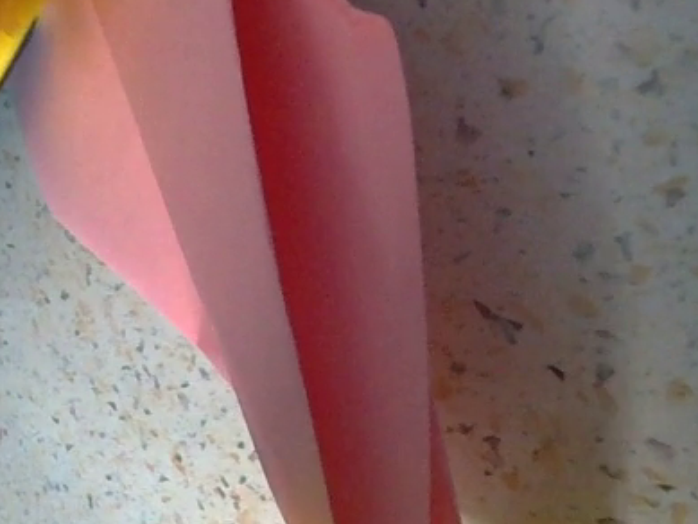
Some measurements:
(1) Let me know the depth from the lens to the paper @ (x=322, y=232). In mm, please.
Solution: about 91 millimeters
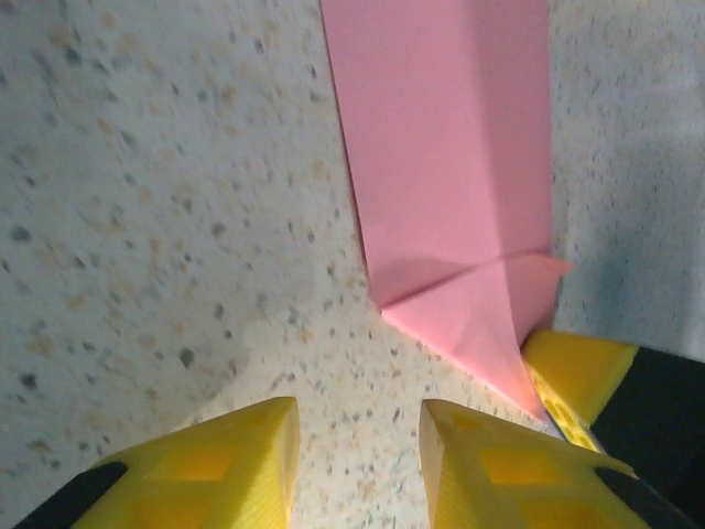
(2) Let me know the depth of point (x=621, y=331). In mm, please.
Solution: about 249 millimeters
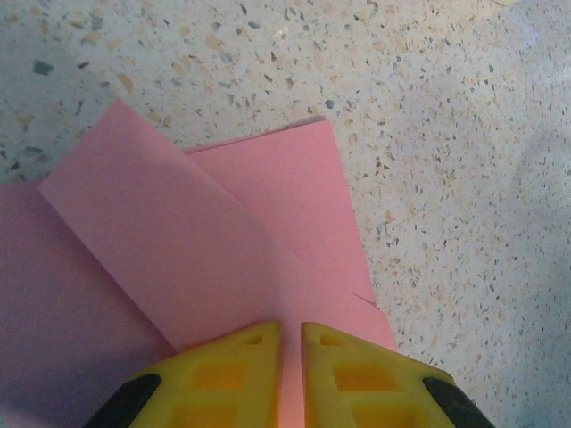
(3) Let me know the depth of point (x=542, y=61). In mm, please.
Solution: about 204 millimeters
